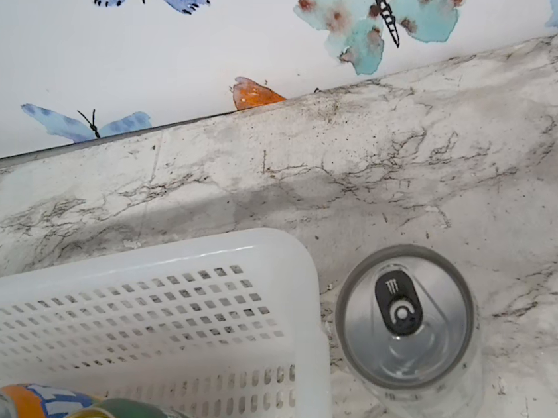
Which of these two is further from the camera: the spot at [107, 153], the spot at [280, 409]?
The spot at [107, 153]
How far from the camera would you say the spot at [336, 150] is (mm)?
401 millimetres
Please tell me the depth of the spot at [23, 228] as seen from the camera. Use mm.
506 millimetres
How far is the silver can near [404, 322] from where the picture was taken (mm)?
163 millimetres
